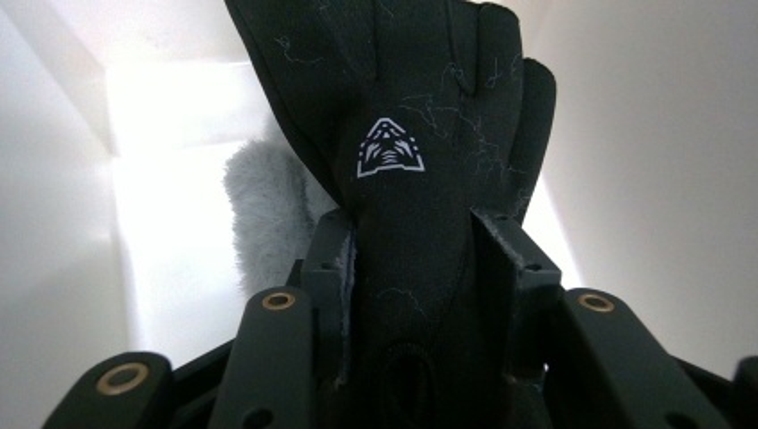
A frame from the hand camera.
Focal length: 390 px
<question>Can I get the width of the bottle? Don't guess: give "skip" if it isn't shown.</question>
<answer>skip</answer>
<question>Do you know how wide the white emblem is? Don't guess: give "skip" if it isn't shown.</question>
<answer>14 mm</answer>
